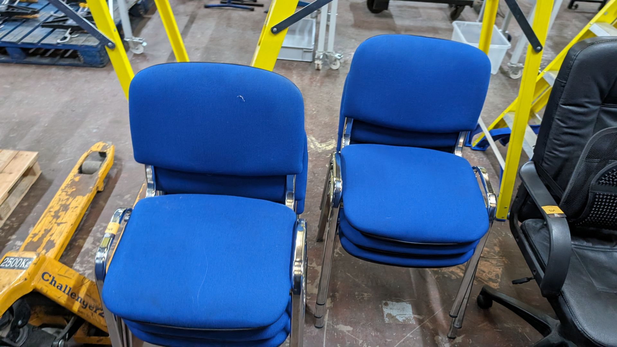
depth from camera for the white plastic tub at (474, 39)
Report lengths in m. 3.12
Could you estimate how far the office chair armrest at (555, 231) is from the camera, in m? 1.22
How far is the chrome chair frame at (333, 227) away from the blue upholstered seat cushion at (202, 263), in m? 0.43
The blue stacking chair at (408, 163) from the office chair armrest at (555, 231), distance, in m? 0.46
